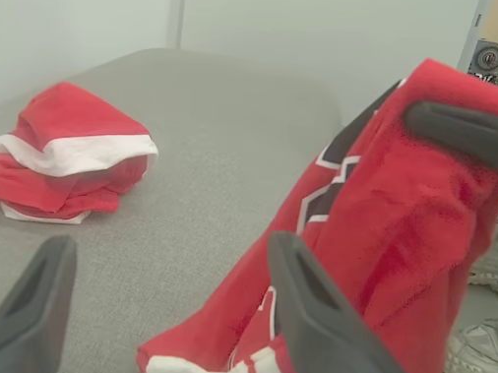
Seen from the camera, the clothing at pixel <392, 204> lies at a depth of 166 millimetres.
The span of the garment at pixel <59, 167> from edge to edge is 122 millimetres.
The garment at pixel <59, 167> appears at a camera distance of 397 millimetres.
